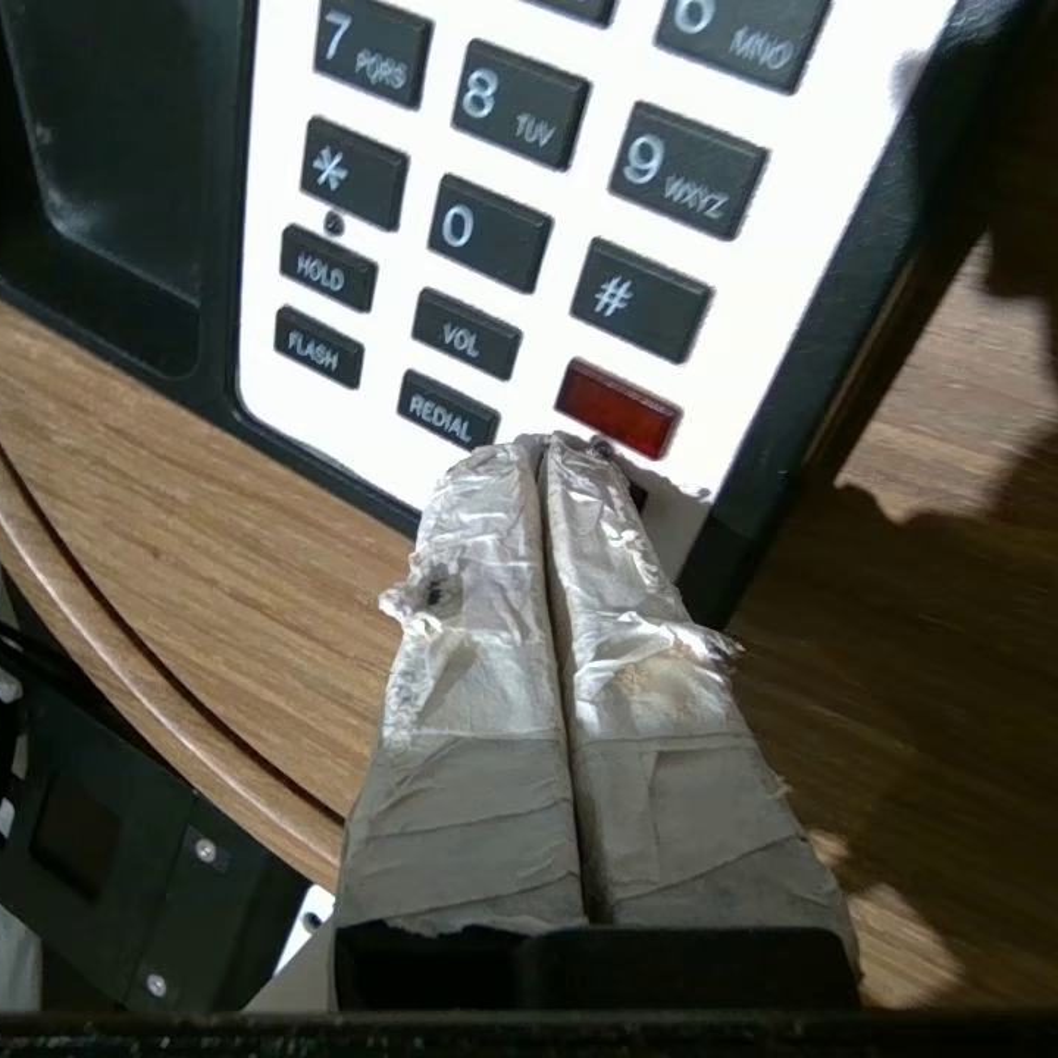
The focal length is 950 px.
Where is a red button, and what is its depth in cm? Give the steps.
Pixel: (619, 407)
Edges: (562, 382), (671, 436)
Size in pixels = sqrt((671 - 562)^2 + (436 - 382)^2) = 122 px
True size: about 1.4 cm
Distance = focal length * true size / size in pixels = 950 * 1.4 / 122 = 10.9 cm
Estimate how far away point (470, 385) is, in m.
0.120
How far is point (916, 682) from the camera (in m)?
0.139
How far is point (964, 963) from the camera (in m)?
0.150
